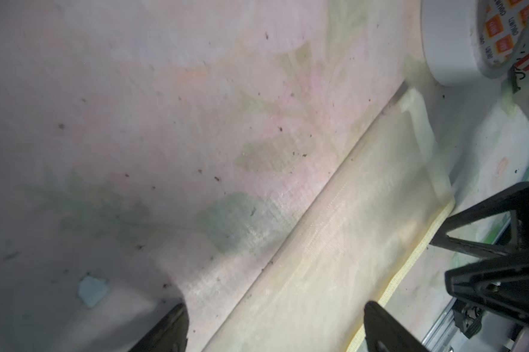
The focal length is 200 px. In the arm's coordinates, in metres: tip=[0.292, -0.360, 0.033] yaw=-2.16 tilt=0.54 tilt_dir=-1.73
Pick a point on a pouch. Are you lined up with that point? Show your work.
Pouch: pixel (336, 232)
Spot straight below the gripper: (262, 277)
Offset right in the image ≈ 0.052 m
Offset up in the image ≈ 0.013 m
Image right, in the arm's axes = (cos(yaw), sin(yaw)) = (cos(-2.16), sin(-2.16)) = (-0.556, -0.831)
Image up, in the arm's axes = (-sin(yaw), cos(yaw)) = (0.831, -0.556)
Move = offset right * image right + offset up * image up = 0.052 * (-0.556, -0.831) + 0.013 * (0.831, -0.556) = (-0.018, -0.050) m
Goal = tip + move = (0.292, -0.360) + (-0.018, -0.050) = (0.274, -0.410) m
Distance to move = sqrt((-0.018)^2 + (-0.050)^2) = 0.053 m
Lined up (within 0.02 m)? 0.053 >= 0.02, so no
